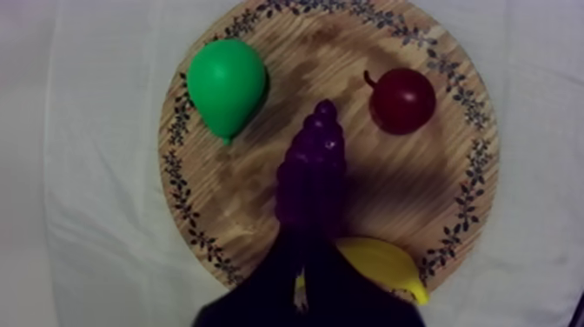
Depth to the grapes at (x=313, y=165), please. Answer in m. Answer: The depth is 0.249 meters.
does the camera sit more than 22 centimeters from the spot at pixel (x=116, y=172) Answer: yes
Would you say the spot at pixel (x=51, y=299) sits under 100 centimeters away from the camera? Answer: yes
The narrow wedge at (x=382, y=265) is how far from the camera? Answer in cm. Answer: 26.5 centimeters, roughly.
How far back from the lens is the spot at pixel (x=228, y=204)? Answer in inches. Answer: Its depth is about 13.0 inches.
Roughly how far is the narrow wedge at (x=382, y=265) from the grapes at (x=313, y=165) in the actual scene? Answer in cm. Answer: That's roughly 10.4 centimeters.
